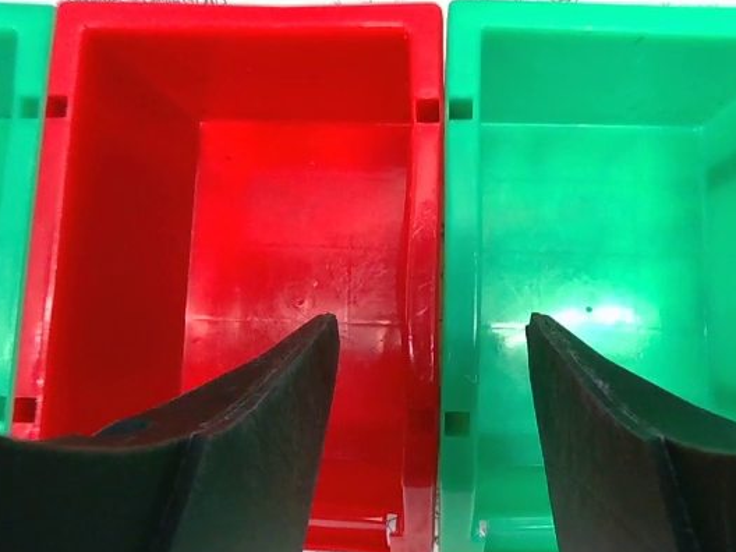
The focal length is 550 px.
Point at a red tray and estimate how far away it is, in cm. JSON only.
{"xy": [239, 186], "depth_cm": 23.7}
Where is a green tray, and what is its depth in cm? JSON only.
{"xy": [654, 162], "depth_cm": 23.6}
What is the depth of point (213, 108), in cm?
22.4
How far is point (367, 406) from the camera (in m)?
0.227
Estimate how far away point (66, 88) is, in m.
0.162
